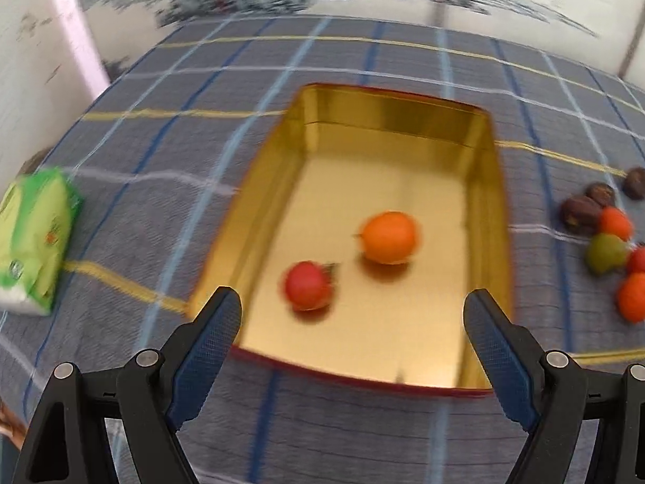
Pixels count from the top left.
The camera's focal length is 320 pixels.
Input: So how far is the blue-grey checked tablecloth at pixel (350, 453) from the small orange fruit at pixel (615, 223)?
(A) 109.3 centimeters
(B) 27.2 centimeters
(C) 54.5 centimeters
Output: B
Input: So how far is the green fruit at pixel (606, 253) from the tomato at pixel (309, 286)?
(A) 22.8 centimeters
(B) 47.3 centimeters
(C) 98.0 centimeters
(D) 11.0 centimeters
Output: A
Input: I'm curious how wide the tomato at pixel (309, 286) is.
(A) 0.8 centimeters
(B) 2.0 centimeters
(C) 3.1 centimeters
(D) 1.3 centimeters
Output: C
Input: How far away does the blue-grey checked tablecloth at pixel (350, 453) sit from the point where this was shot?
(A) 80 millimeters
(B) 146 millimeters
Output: B
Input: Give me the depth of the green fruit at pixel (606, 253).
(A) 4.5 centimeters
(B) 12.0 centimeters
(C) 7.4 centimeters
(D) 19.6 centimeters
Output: D
